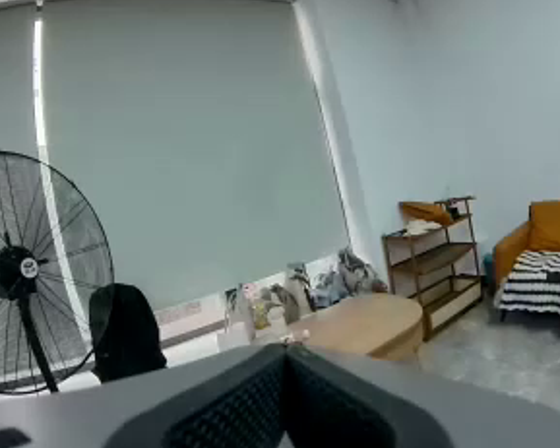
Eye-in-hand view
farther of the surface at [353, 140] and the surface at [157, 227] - The surface at [353, 140]
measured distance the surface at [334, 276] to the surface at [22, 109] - 2.02 metres
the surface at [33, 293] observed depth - 0.82 metres
